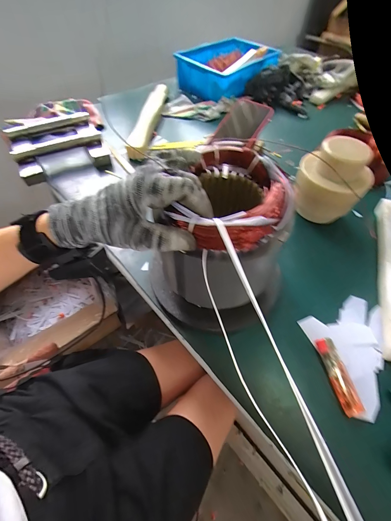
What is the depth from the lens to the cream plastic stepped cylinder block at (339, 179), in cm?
44.8
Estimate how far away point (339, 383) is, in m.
0.315
